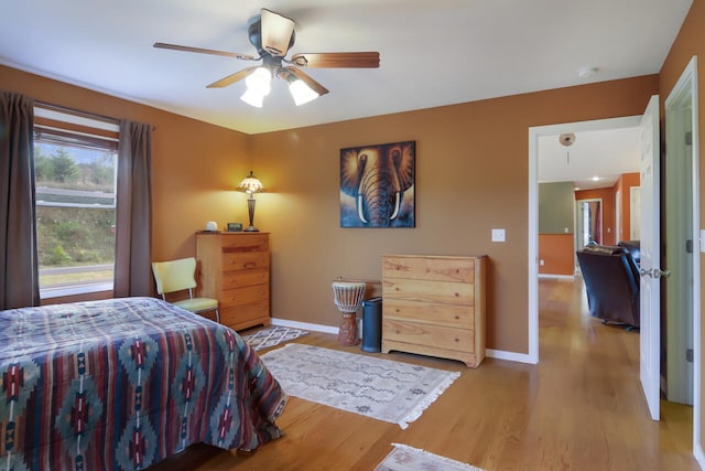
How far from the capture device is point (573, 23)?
228 centimetres

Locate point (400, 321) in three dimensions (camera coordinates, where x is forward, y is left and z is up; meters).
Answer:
(3.60, -0.44, -0.79)

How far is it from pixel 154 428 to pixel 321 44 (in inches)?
92.6

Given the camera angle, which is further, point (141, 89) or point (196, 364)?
point (141, 89)

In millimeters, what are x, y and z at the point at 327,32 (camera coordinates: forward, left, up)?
(2402, 152, 1243)

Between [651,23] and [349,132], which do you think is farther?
[349,132]

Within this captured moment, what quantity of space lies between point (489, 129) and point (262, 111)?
2.25 meters

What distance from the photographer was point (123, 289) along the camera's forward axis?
348 cm

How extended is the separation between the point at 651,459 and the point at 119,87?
446 cm

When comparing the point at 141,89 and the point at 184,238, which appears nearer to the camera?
the point at 141,89

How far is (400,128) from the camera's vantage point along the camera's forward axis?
4039 mm

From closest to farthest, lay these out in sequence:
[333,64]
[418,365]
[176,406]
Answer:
[176,406]
[333,64]
[418,365]

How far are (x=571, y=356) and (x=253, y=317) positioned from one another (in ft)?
10.7

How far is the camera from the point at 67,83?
3.20m

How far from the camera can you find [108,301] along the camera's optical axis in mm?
2688

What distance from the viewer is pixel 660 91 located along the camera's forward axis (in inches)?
115

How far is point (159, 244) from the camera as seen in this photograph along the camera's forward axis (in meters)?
3.92

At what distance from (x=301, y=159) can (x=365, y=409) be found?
301 centimetres

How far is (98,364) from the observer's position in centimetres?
159

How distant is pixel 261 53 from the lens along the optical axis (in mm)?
2357

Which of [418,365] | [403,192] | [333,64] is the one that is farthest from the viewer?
[403,192]

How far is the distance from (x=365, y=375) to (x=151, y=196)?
2539 millimetres

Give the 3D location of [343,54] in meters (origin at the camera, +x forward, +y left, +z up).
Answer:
(2.15, 0.05, 0.99)
